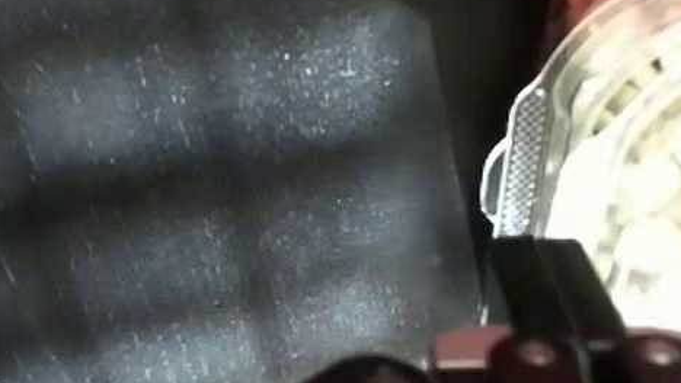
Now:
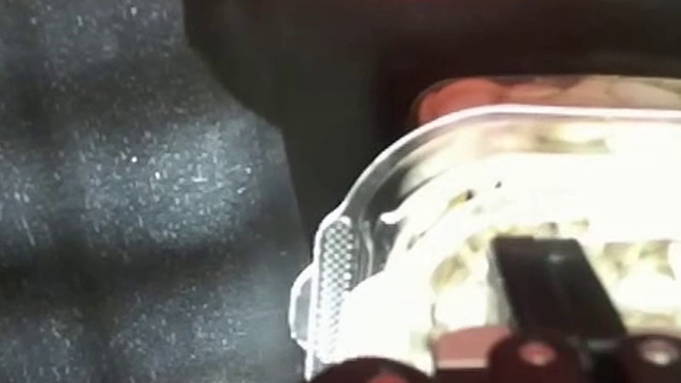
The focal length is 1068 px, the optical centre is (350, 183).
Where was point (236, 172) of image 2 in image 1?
[384, 64]
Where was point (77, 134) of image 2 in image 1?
[233, 33]
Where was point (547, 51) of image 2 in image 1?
out of view
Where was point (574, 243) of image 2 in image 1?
moved
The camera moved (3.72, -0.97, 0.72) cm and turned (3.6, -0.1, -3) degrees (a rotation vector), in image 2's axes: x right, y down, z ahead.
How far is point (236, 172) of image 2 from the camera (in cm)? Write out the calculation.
Match in image 1: (384, 64)
Lens distortion: small
Without the rotation = (384, 64) rotated by (-3.6, 0.1, 3) degrees = (390, 133)
Disparity in x = 390 - 236 = 154 px
Pixels from centre = 390 - 350 = 40 px
Depth = (focal length * move right - pixels from centre * move ahead) / disparity = (1068 * 3.72 - 40 * 0.72) / 154 = (3972.96 - 28.8) / 154 = 3944.16 / 154 = 25.6 cm
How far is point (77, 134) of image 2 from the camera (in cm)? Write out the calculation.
Match in image 1: (233, 33)
Lens distortion: small
Without the rotation = (233, 33) rotated by (-3.6, 0.1, 3) degrees = (242, 95)
Disparity in x = 242 - 77 = 165 px
Pixels from centre = 242 - 350 = -108 px
Depth = (focal length * move right - pixels from centre * move ahead) / disparity = (1068 * 3.72 - (-108) * 0.72) / 165 = (3972.96 - (-77.76)) / 165 = 4050.72 / 165 = 24.5 cm
